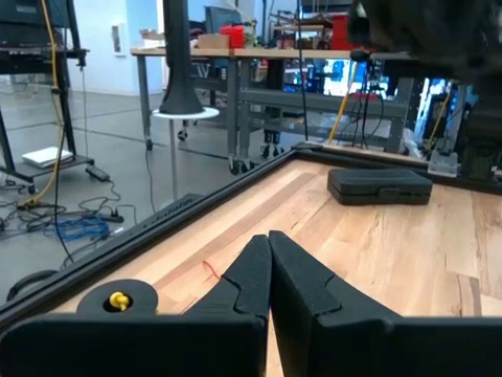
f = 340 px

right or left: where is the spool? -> left
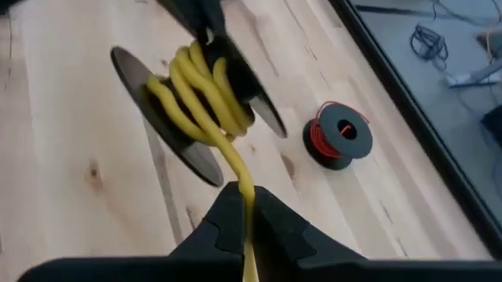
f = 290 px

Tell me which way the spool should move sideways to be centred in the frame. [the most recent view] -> left
